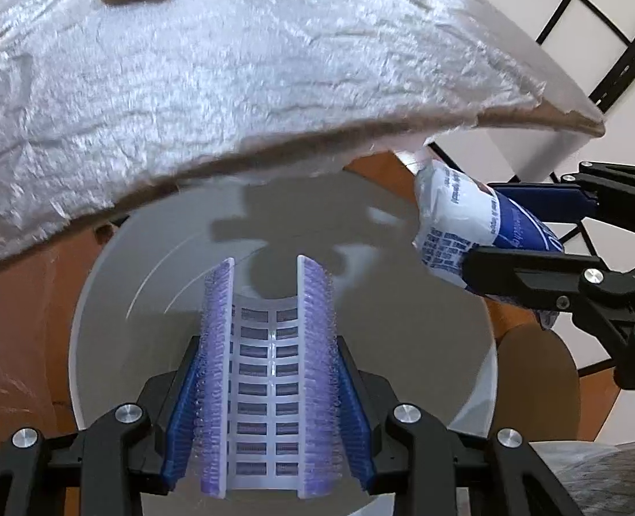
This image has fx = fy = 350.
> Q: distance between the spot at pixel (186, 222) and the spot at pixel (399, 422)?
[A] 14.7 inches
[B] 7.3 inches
B
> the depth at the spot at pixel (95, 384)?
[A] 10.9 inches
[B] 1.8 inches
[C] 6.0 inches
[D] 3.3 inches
C
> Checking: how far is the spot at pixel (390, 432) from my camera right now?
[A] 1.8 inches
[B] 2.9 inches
B
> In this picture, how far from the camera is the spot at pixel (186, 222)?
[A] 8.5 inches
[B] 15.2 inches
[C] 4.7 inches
A
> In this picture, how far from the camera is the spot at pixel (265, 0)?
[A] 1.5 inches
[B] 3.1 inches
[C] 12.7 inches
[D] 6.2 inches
D
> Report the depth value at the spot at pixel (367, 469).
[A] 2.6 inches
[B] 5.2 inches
A
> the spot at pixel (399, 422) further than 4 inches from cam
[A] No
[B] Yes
A
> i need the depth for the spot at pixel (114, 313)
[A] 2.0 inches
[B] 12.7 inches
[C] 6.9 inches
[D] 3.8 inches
C
